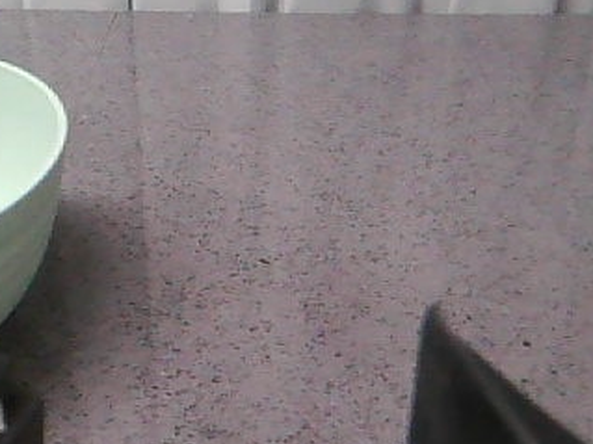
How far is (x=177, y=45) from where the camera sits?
69.9cm

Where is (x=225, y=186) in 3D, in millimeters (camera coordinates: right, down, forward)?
(-40, -20, 521)

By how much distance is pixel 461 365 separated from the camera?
106 millimetres

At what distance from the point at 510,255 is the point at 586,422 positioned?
11.4 centimetres

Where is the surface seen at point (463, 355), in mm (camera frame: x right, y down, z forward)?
(19, 15, 110)

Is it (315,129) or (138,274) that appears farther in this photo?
(315,129)

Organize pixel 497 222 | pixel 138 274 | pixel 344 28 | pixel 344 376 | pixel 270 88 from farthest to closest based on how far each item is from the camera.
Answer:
pixel 344 28
pixel 270 88
pixel 497 222
pixel 138 274
pixel 344 376

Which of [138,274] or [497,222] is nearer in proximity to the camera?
[138,274]

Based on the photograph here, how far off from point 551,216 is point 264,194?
0.153m

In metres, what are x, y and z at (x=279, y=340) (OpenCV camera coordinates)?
(-0.008, 0.052, 0.410)

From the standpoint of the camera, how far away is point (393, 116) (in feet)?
1.989

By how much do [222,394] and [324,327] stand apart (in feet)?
0.206

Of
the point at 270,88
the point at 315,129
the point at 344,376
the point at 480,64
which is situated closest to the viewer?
the point at 344,376

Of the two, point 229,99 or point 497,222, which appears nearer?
point 497,222

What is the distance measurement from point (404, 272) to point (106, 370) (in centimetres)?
15.6

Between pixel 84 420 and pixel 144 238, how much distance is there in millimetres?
129

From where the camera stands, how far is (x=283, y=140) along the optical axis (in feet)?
1.878

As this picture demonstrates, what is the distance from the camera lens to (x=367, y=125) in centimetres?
59.4

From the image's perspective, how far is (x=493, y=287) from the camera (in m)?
0.453

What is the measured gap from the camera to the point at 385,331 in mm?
420

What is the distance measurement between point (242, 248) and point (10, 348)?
13.0 cm

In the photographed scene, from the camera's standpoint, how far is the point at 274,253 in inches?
18.36

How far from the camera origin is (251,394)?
0.381 metres
